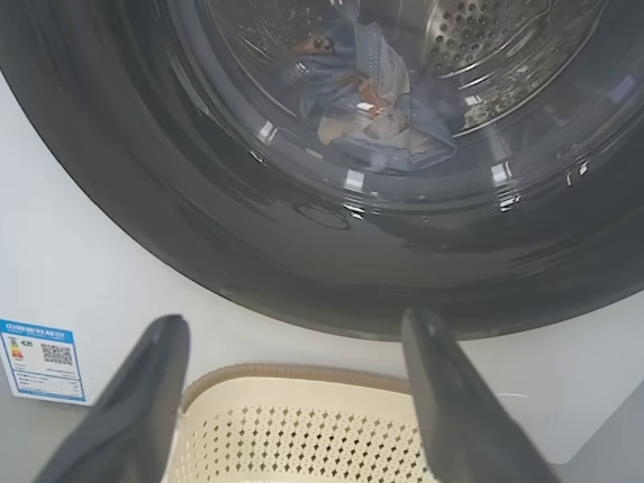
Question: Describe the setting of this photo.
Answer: It looks like a laundry area, right in front of a white front-loading washing machine.

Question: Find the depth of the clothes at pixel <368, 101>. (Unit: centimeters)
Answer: 39.7 cm

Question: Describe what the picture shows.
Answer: Two gripper fingers are in front of a white washing machine with a round, dark-rimmed door, fabric items visible inside the drum, and a cream-colored perforated basket below.

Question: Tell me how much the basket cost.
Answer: I can't tell what the basket cost from the photo.

